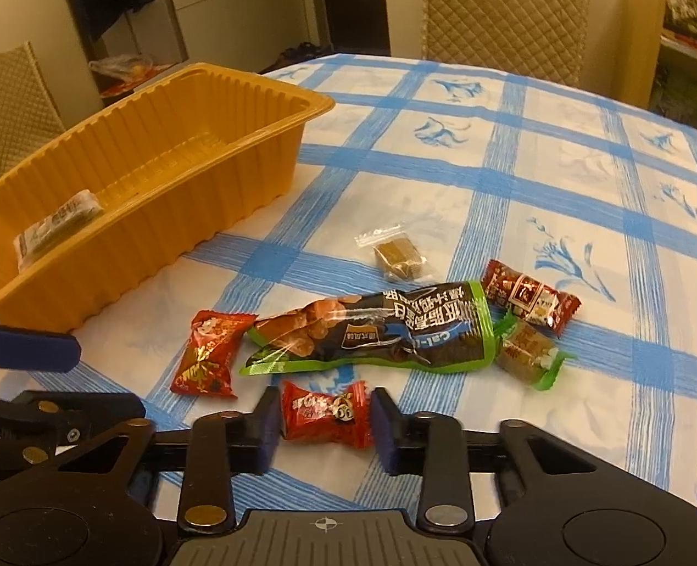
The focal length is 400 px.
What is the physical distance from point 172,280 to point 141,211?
5.5cm

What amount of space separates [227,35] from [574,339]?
2499 mm

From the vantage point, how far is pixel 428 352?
171 millimetres

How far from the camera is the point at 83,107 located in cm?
167.2

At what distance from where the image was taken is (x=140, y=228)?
198 millimetres

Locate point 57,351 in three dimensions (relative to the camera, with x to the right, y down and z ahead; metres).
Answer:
(-0.128, 0.029, 0.147)

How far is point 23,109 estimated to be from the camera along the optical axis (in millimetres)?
1242

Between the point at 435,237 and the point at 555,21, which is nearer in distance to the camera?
the point at 435,237

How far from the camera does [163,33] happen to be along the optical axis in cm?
171.1

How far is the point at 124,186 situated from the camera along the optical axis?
32.0cm

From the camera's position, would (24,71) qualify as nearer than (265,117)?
No

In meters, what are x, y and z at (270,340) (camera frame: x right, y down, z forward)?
(-0.035, 0.026, 0.182)

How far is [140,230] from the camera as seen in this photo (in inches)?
7.89

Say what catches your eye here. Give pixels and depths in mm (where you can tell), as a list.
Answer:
- quilted chair [502, 1]: 774 mm
- orange plastic tray [151, 103]: 322 mm
- clear-wrapped brown cube [398, 255]
- small red candy [327, 413]: 151 mm
- brown candy [527, 353]: 161 mm
- dark red candy [530, 298]: 181 mm

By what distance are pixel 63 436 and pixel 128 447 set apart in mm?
50

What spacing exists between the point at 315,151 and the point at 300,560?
305 millimetres

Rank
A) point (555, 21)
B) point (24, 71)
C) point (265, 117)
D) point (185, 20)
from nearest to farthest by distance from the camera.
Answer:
point (265, 117) < point (555, 21) < point (24, 71) < point (185, 20)

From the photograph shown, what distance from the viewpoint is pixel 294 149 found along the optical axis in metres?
0.247
